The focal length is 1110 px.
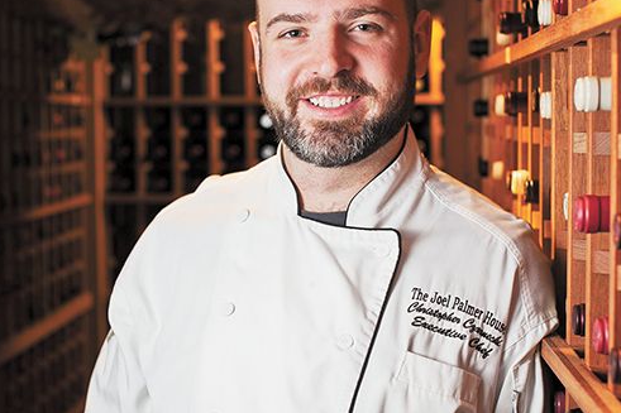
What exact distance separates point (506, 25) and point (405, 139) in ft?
1.32

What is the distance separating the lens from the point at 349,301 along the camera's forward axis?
1.43 metres

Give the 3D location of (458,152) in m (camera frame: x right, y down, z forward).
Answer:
(0.42, -0.16, 3.18)

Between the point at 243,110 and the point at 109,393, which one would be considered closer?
the point at 109,393

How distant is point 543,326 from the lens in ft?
4.91

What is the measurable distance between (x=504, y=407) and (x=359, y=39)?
53 centimetres

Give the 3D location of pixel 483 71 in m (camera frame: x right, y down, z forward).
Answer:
(0.38, -0.30, 2.41)

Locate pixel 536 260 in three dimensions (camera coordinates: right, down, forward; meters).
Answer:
(0.31, 0.07, 1.52)

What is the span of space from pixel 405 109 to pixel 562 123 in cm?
21

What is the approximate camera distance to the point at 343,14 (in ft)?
4.80

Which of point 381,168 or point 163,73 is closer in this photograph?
point 381,168

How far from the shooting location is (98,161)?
513 centimetres

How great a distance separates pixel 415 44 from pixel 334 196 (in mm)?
248

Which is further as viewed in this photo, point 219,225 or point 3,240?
point 3,240

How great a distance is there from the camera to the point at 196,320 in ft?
5.08

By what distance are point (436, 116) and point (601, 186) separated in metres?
3.56

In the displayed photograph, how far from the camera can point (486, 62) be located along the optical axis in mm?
2339

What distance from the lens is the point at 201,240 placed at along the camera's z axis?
161cm

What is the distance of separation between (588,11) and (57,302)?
3.79m

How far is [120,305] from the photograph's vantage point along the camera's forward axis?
5.42ft

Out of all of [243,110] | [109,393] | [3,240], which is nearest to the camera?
[109,393]

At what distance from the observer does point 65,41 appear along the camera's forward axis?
4.64 meters

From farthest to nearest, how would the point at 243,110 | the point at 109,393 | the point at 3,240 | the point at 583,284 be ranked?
the point at 243,110 → the point at 3,240 → the point at 109,393 → the point at 583,284
